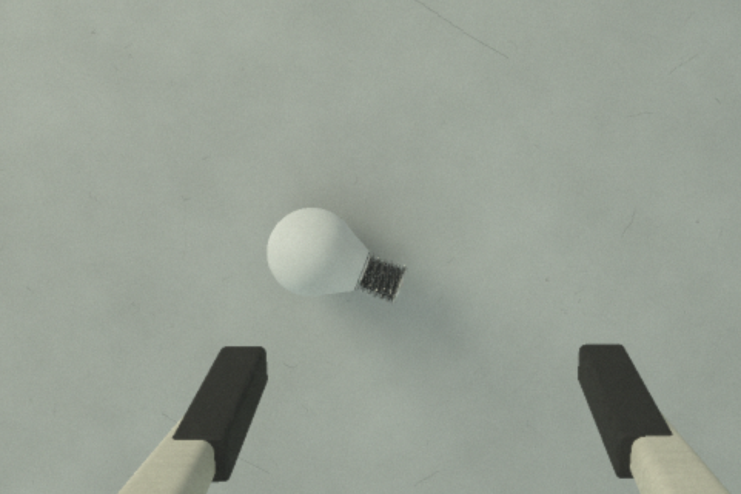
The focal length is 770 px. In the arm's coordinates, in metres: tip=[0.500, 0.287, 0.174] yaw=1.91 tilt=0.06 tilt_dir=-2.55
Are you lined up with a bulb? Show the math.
Bulb: at (327, 257)
Where the gripper would land: (427, 196)
Offset right in the picture ≈ -0.038 m
Offset up in the picture ≈ -0.016 m
Picture right, in the arm's axes = (cos(yaw), sin(yaw)) = (cos(1.91), sin(1.91)) = (-0.333, 0.943)
Picture up, in the arm's axes = (-sin(yaw), cos(yaw)) = (-0.943, -0.333)
Move = offset right × picture right + offset up × picture up = -0.038 × (-0.333, 0.943) + (-0.016) × (-0.943, -0.333) = (0.028, -0.031) m
New position = tip + move = (0.500, 0.287) + (0.028, -0.031) = (0.528, 0.256) m
Distance to move = √(0.028² + (-0.031)²) = 0.042 m
Lined up (within 0.02 m)? 0.042 ≥ 0.02, so no
